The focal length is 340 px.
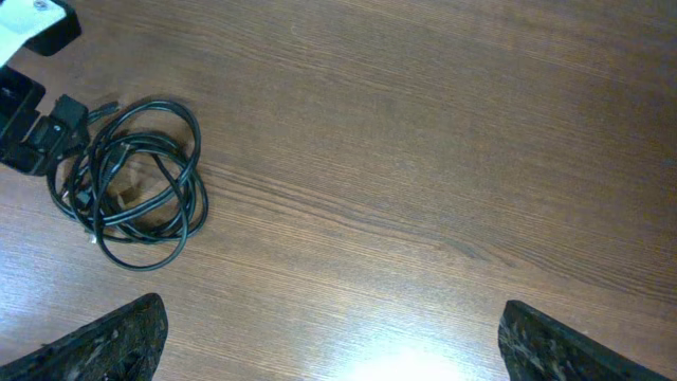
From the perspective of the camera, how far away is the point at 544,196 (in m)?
0.436

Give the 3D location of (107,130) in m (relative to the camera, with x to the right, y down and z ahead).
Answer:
(-0.258, -0.066, 0.385)

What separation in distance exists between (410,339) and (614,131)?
0.386m

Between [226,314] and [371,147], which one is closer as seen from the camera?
[226,314]

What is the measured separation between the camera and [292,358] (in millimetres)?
385

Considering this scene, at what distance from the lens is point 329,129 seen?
41.9 centimetres

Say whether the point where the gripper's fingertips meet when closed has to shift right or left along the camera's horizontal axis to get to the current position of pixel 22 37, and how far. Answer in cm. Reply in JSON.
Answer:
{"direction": "left", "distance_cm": 22.6}

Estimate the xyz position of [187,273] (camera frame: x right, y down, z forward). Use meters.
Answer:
(-0.166, 0.095, 0.384)

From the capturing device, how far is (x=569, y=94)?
456mm

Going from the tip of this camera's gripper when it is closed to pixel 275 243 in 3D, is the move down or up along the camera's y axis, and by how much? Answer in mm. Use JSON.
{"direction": "down", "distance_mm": 28}

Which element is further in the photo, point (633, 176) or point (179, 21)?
point (633, 176)

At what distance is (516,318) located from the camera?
0.285ft

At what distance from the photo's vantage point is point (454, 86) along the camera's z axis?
0.441 metres

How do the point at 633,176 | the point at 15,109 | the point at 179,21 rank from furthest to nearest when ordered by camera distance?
the point at 633,176 → the point at 179,21 → the point at 15,109

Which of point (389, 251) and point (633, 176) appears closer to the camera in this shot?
point (389, 251)

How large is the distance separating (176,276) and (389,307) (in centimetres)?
24.6

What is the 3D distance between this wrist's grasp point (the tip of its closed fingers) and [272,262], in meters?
0.312

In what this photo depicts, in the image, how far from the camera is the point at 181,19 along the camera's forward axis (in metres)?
0.417

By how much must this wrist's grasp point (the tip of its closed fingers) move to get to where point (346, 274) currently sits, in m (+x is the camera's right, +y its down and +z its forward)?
(0.013, 0.065, 0.306)

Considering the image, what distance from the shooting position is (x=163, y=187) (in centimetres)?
39.2

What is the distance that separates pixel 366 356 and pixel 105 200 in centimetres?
33.9

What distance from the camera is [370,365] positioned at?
1.285 feet

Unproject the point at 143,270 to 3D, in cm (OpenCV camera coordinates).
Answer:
(-20.8, 8.8, 36.9)

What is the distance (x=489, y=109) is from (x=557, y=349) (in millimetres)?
424

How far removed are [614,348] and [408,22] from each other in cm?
48.5

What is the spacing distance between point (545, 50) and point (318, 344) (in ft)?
1.571

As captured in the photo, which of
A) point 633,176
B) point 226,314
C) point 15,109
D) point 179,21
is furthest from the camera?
point 633,176
